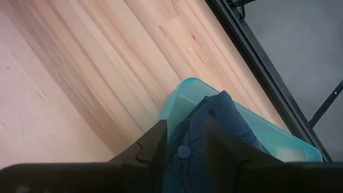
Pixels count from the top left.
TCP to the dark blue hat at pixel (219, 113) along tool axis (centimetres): 7
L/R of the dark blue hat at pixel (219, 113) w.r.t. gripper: right
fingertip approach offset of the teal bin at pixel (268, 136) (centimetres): 14
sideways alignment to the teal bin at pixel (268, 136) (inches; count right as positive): 6
